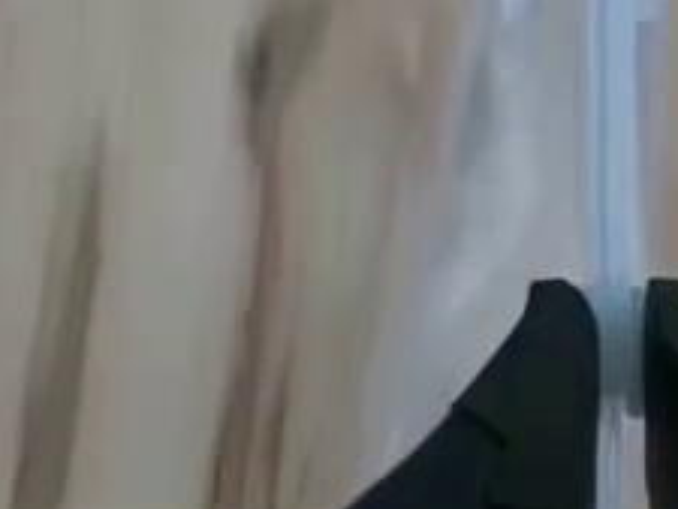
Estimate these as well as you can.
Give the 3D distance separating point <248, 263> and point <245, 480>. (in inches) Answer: I get 1.7 inches.
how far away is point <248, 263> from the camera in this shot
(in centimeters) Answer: Depth: 20.1 centimeters.
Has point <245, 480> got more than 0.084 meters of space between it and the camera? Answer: Yes.
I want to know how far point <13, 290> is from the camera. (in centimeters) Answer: It's 19.8 centimeters away.
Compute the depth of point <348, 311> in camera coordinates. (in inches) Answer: Estimated at 8.0 inches.
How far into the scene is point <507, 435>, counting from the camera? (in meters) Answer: 0.069 meters, roughly.
